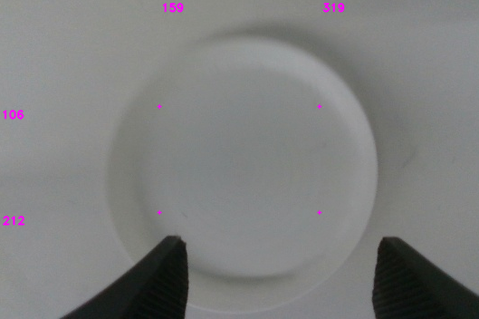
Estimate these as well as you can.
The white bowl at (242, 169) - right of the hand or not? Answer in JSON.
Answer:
{"answer": false}
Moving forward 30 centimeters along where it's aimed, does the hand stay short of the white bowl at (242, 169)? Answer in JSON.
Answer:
{"answer": false}
